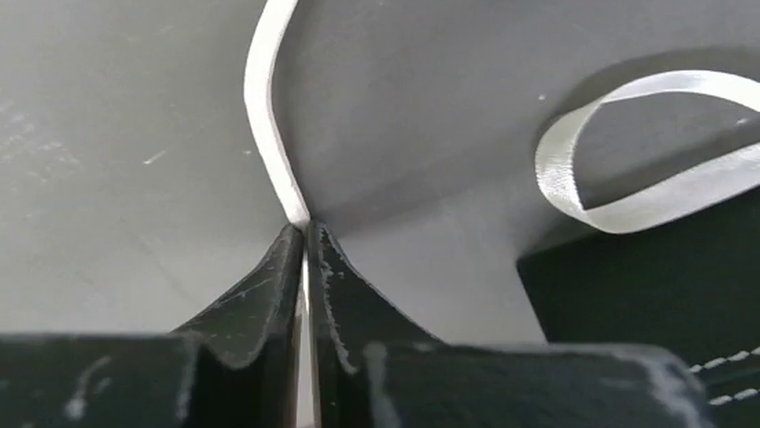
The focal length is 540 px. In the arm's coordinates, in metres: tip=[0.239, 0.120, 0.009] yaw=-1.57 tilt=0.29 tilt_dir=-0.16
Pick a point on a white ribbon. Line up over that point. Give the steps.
White ribbon: pixel (722, 177)
Where the gripper would land: (304, 230)
Error right in the image ~ 0.108 m
Error up in the image ~ 0.021 m
Image right, in the arm's axes = (cos(yaw), sin(yaw)) = (cos(-1.57), sin(-1.57)) = (0.001, -1.000)
Image up, in the arm's axes = (-sin(yaw), cos(yaw)) = (1.000, 0.001)
Move = error right * image right + error up * image up = 0.108 * (0.001, -1.000) + 0.021 * (1.000, 0.001) = (0.021, -0.108) m
New position = tip + move = (0.239, 0.120) + (0.021, -0.108) = (0.260, 0.012) m
Length of the move = sqrt(0.021**2 + (-0.108)**2) = 0.110 m
Lined up already (within 0.02 m)? 0.110 >= 0.02, so no
